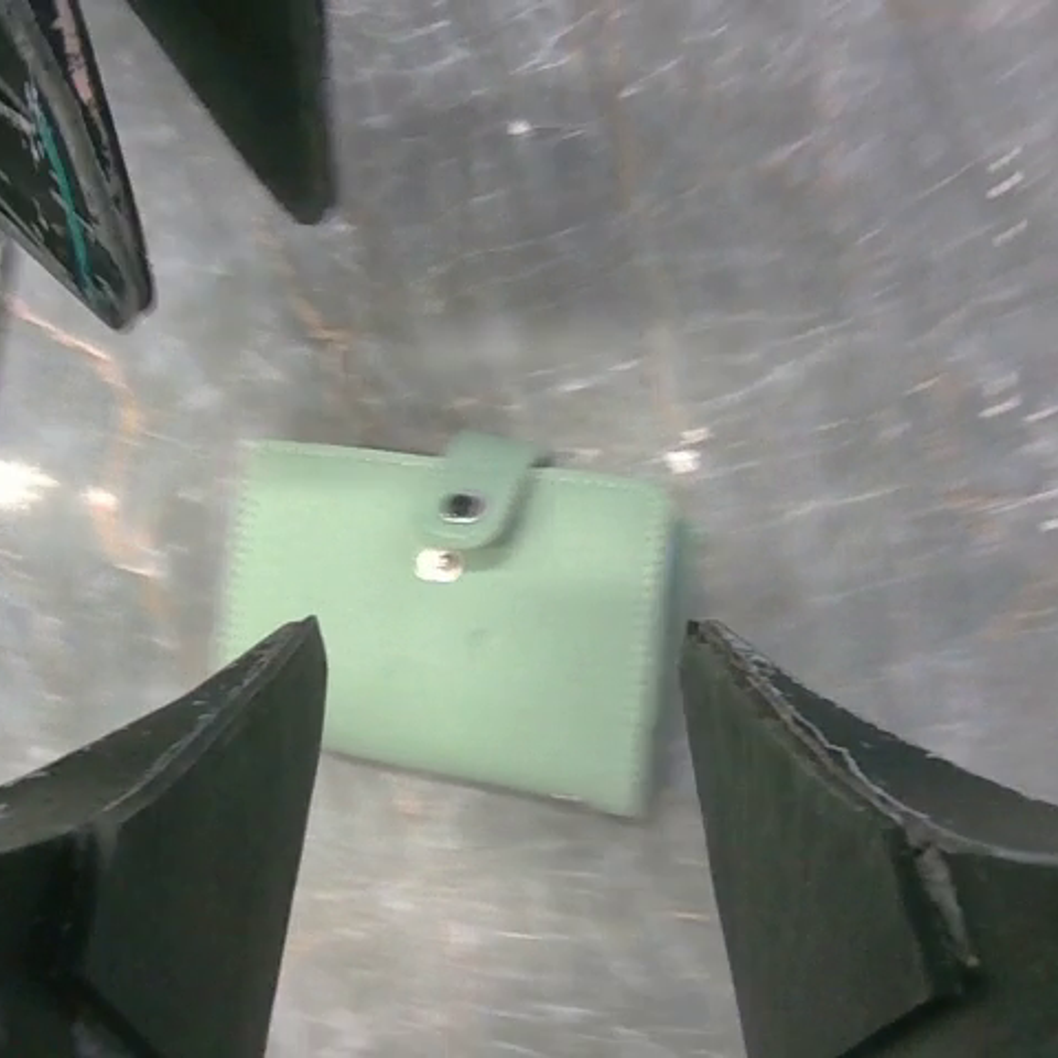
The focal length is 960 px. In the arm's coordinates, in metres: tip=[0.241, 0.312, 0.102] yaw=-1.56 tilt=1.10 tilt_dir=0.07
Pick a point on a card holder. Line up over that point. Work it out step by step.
Card holder: pixel (463, 620)
Where the gripper would land: (542, 670)
Error right in the image: about -0.018 m
Error up in the image: about 0.012 m
Image right, in the arm's axes = (cos(yaw), sin(yaw)) = (cos(-1.56), sin(-1.56)) = (0.011, -1.000)
Image up, in the arm's axes = (-sin(yaw), cos(yaw)) = (1.000, 0.011)
Move = error right * image right + error up * image up = -0.018 * (0.011, -1.000) + 0.012 * (1.000, 0.011) = (0.012, 0.018) m
Goal = tip + move = (0.241, 0.312) + (0.012, 0.018) = (0.253, 0.330) m
Distance to move = sqrt(0.012^2 + 0.018^2) = 0.022 m
Lined up to begin with (within 0.02 m)? 0.022 >= 0.02, so no
